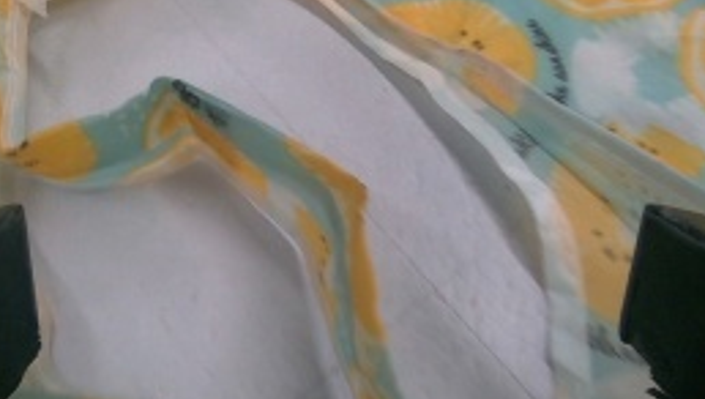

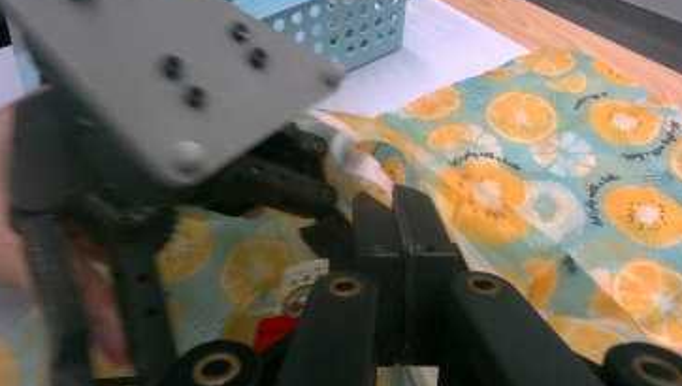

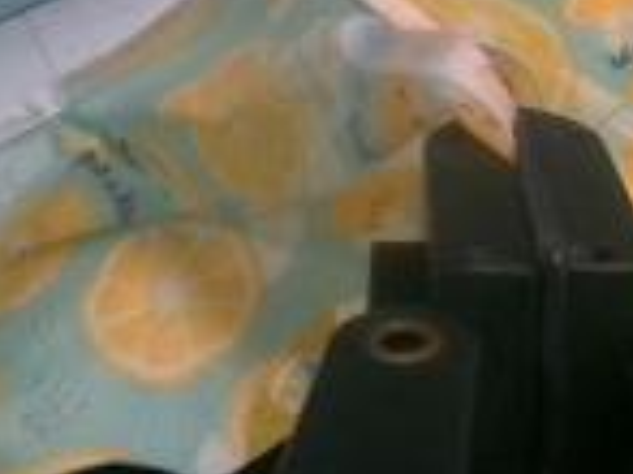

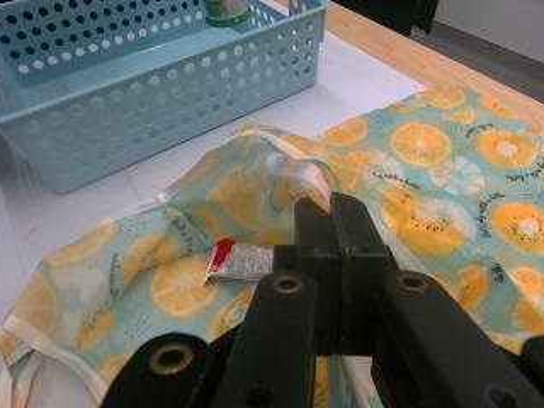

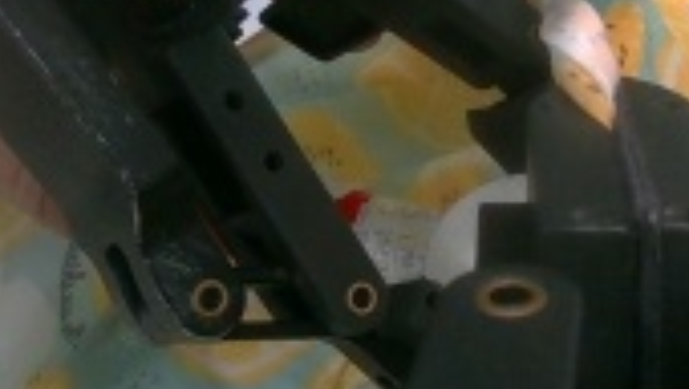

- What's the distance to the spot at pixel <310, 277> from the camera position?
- Around 128 mm.
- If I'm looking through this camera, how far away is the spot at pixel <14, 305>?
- Around 237 mm.
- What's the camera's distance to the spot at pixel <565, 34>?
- Around 148 mm.
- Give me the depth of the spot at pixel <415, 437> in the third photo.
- Around 64 mm.
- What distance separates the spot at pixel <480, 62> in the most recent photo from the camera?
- Around 163 mm.
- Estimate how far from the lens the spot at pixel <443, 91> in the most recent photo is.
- Around 240 mm.
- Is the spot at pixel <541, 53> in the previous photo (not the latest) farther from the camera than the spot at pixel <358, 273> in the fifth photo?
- Yes.
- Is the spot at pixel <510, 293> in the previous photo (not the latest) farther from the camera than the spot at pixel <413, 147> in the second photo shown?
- No.
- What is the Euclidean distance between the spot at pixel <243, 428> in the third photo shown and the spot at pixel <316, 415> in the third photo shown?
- Around 173 mm.
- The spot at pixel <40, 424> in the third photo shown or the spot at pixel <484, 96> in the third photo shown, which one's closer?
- The spot at pixel <484, 96> in the third photo shown.
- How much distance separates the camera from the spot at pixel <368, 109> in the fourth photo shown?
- Around 358 mm.
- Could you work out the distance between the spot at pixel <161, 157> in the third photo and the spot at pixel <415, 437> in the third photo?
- Around 187 mm.
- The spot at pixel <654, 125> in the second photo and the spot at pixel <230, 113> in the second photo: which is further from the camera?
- The spot at pixel <654, 125> in the second photo.
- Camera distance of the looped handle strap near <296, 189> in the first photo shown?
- Around 124 mm.
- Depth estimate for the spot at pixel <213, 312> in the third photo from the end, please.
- Around 254 mm.
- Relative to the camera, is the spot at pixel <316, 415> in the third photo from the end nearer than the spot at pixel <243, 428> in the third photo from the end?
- Yes.
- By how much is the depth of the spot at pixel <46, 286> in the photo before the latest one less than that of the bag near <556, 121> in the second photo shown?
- 82 mm.
